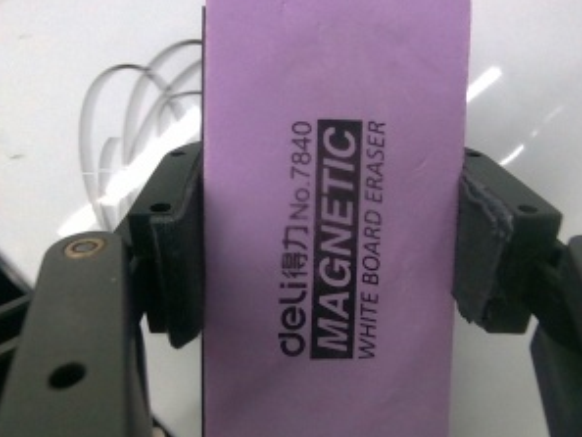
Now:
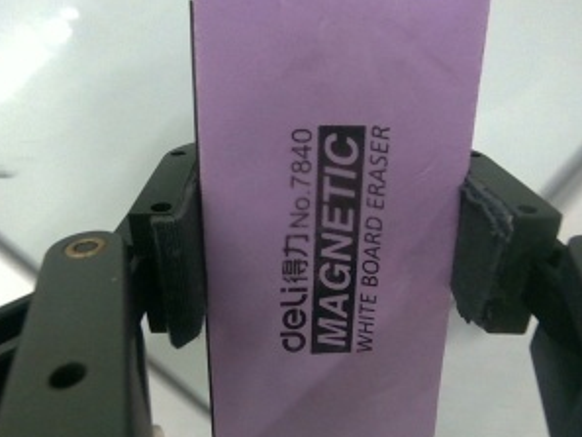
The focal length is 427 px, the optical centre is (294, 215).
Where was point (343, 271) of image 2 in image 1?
moved
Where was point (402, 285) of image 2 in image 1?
moved
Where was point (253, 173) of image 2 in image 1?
moved
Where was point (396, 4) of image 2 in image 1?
moved
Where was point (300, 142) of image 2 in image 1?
moved
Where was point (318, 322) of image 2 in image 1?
moved
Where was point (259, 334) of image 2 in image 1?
moved
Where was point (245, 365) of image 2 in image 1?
moved
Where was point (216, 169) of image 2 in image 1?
moved
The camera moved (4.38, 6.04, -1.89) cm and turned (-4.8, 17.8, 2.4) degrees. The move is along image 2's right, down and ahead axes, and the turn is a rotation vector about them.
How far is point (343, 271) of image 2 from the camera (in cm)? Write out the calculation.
Same point in image 1: it moved, so can't triangulate
Depth by eye ≈ 9.6 cm
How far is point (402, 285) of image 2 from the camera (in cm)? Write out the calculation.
Same point in image 1: it moved, so can't triangulate
Depth by eye ≈ 9.7 cm
